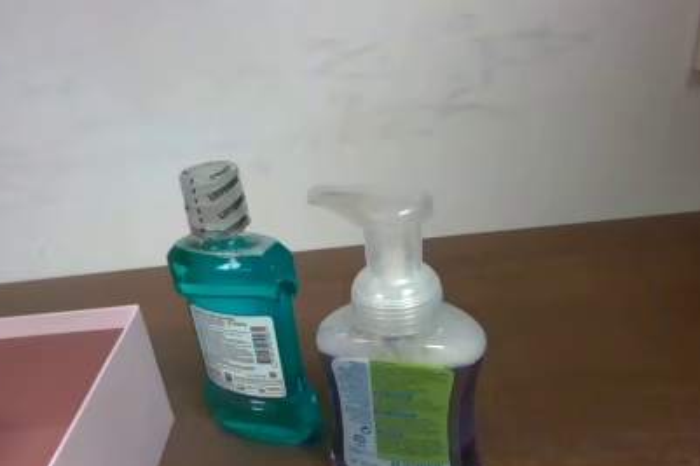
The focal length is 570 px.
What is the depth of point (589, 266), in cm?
51.6
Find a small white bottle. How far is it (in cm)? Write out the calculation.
Position in the image: (402, 342)
Endpoints: (320, 347), (484, 337)
Size in pixels = √((484 − 320)² + (347 − 337)²) = 164 px
True size ≈ 7.8 cm
Depth = focal length × true size / size in pixels = 570 × 7.8 / 164 = 27.1 cm
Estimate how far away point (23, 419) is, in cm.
40.3
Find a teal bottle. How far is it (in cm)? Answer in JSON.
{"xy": [231, 264], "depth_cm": 30.0}
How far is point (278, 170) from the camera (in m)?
0.59
